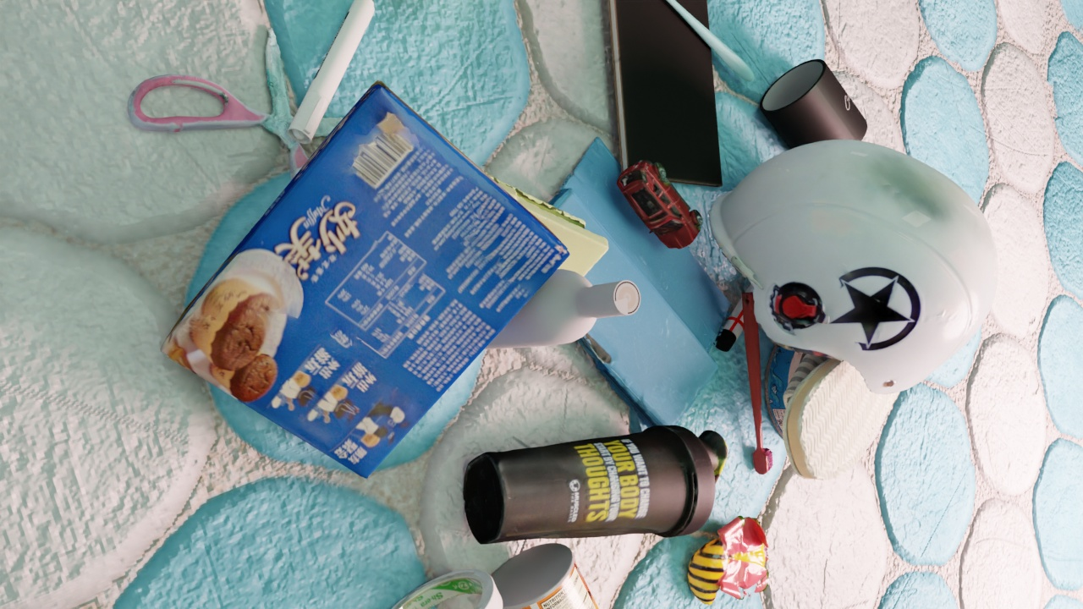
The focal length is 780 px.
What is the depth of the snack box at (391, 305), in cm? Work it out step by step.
Opposite edges: (471, 161), (254, 411)
Actual size ≈ 21.2 cm
Size in pixels = √((471 - 254)² + (411 - 161)²) = 331 px
Depth = focal length · actual size / size in pixels = 780 · 21.2 / 331 = 50.0 cm
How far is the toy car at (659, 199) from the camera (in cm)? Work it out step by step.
Opposite edges: (628, 166), (691, 243)
Actual size ≈ 9.0 cm
Size in pixels = √((691 - 628)² + (243 - 166)²) = 99 px
Depth = focal length · actual size / size in pixels = 780 · 9.0 / 99 = 70.9 cm
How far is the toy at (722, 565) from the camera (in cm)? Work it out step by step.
Opposite edges: (737, 516), (737, 599)
Actual size ≈ 7.9 cm
Size in pixels = 599 - 516 = 83 px
Depth = focal length · actual size / size in pixels = 780 · 7.9 / 83 = 74.2 cm
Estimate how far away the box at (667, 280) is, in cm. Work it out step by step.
Opposite edges: (554, 197), (704, 386)
Actual size ≈ 21.9 cm
Size in pixels = √((704 - 554)² + (386 - 197)²) = 241 px
Depth = focal length · actual size / size in pixels = 780 · 21.9 / 241 = 70.9 cm
